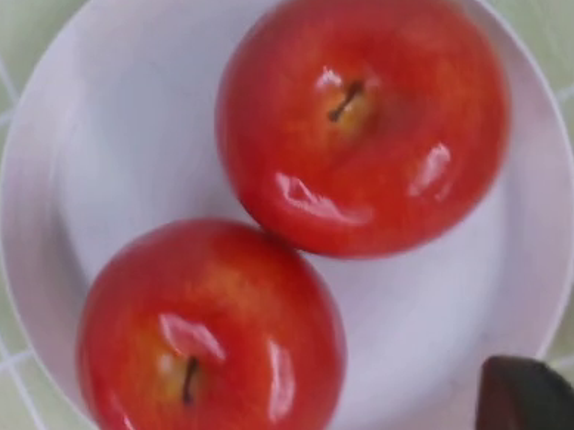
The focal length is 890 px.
depth reading for the spot at (452,401) (mm) = 296
more remote of the spot at (486,130) and the spot at (546,331) = spot at (546,331)
the spot at (56,186) depth from viewpoint (mm) = 316
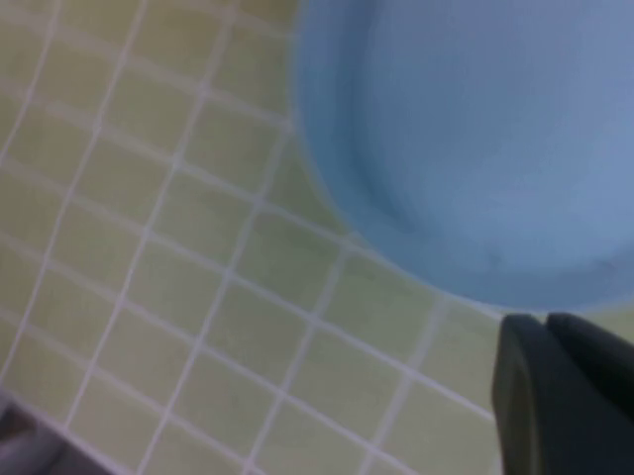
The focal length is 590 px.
depth reading for the spot at (625,295) (mm) = 241
more remote of the spot at (125,363) and the spot at (621,334) = spot at (125,363)
the spot at (61,234) depth from viewpoint (mm) = 318
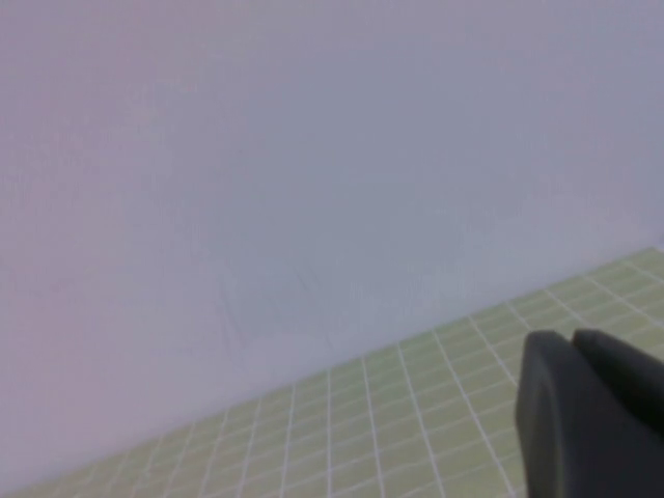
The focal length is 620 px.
depth reading for the spot at (421,26) (mm) = 661
more remote of the spot at (329,60) and the spot at (93,400) = spot at (93,400)
the spot at (108,321) depth from viewpoint (mm) = 777
